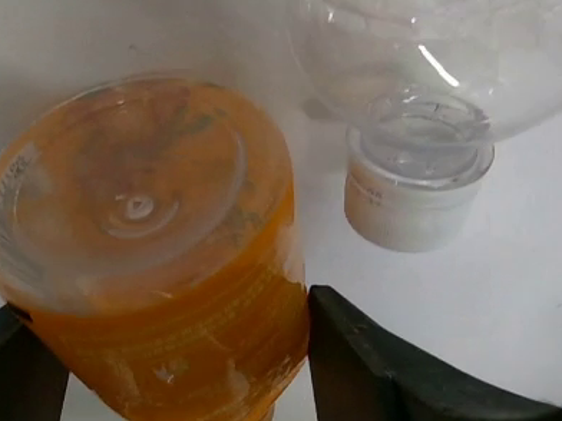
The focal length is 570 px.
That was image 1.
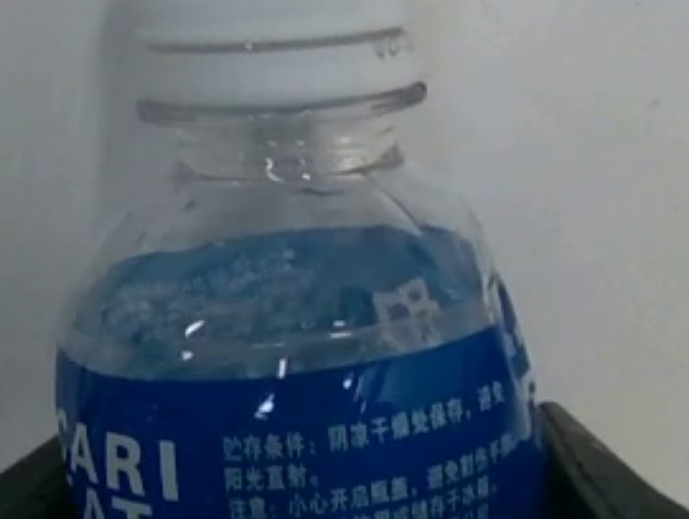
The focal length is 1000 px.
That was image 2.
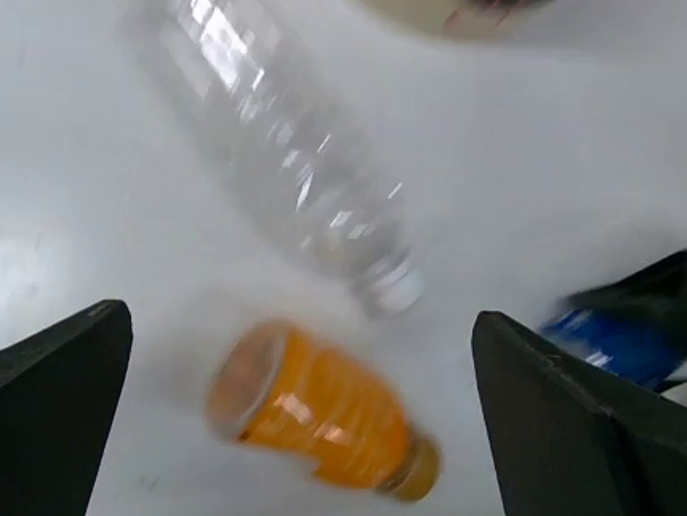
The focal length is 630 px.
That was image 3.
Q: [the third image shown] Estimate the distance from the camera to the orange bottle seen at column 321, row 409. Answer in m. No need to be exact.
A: 0.28 m
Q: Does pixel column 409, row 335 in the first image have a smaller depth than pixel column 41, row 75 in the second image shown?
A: no
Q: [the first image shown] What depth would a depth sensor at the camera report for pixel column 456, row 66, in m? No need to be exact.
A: 0.17 m
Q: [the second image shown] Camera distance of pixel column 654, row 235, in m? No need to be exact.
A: 0.16 m
